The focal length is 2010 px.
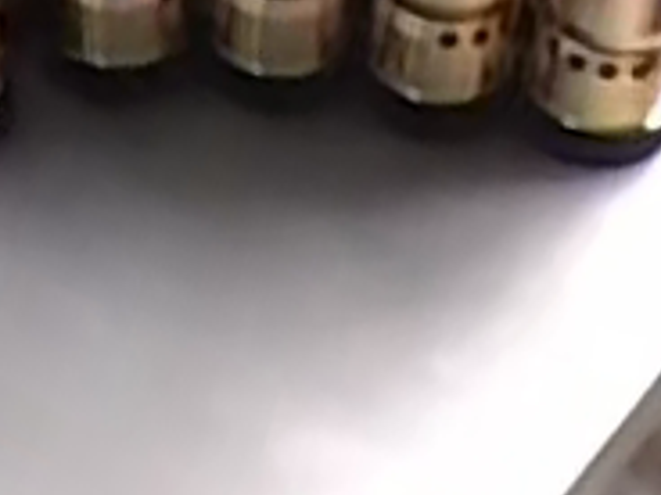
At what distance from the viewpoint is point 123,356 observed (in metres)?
0.506

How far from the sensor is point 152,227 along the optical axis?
53.1cm

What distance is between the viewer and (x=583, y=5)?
20.21 inches

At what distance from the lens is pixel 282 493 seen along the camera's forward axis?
48.2 centimetres

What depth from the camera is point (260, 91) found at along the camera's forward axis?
561 mm

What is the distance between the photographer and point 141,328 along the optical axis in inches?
20.08

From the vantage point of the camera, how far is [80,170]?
549 mm

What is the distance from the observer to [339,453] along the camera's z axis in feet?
1.604

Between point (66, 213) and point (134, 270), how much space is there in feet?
0.097

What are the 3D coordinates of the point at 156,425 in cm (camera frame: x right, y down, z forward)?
(-4.3, 4.4, 49.6)

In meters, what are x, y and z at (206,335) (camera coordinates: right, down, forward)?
(-0.031, 0.022, 0.509)

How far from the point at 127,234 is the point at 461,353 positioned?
0.094 m

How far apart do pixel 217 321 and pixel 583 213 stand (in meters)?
0.112

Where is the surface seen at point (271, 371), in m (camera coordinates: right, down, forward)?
(-0.015, 0.031, 0.503)

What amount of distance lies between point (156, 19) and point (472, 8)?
8.8 centimetres

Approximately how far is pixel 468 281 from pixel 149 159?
96 millimetres

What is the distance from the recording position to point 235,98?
56.2cm
